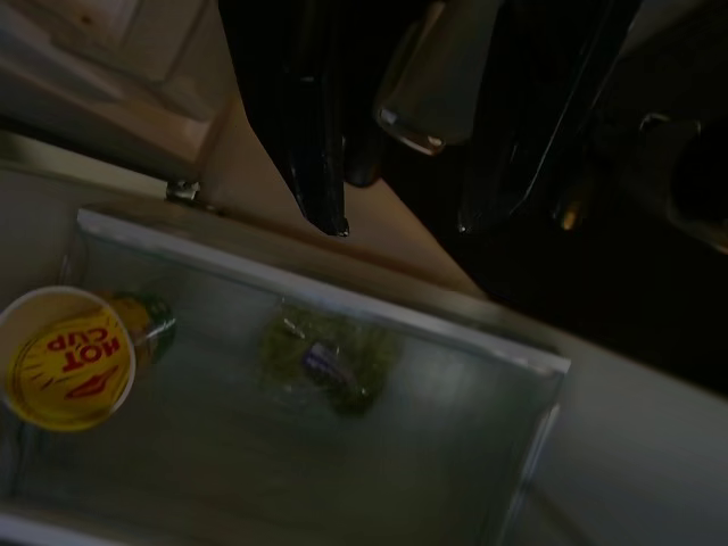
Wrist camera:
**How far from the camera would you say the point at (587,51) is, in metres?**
Around 0.062 m

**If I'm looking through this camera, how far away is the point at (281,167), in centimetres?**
Around 8.3 cm

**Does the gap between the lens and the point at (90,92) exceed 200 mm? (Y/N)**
Y

